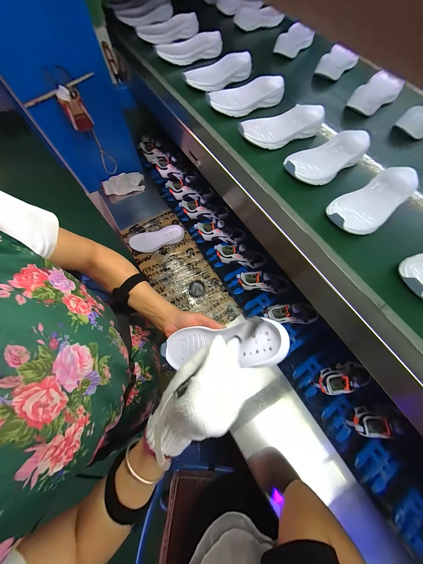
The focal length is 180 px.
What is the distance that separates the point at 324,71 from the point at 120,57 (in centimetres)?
63.6

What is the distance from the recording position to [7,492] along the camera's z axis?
0.417ft

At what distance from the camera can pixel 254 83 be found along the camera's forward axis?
47.1 cm

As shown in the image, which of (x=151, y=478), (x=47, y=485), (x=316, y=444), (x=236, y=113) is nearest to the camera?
(x=47, y=485)

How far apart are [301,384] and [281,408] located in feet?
2.496

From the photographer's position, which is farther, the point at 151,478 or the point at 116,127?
the point at 116,127

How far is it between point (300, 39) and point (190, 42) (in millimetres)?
339

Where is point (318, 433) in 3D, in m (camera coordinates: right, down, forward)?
(0.595, 0.843, 1.012)

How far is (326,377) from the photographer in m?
0.569

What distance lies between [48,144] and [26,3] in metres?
0.359

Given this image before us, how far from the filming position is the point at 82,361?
189 mm

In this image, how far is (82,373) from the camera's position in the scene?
7.46 inches

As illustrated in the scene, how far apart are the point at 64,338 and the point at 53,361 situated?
0.86 inches

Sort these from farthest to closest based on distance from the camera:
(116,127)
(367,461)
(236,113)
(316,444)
(316,444) → (116,127) → (367,461) → (236,113)

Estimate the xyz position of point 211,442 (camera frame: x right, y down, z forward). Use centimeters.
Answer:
(-0.2, 73.8, 83.4)

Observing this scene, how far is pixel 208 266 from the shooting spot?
0.716 meters

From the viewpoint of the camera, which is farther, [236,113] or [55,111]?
[55,111]

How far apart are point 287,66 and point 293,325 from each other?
0.872 m

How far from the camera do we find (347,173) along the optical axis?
1.318 feet

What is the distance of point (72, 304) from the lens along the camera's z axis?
210mm

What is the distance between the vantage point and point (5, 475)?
126 millimetres

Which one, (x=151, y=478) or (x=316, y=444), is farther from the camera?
(x=316, y=444)

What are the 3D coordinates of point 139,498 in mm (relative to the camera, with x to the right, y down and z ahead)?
(-95, 286, 240)
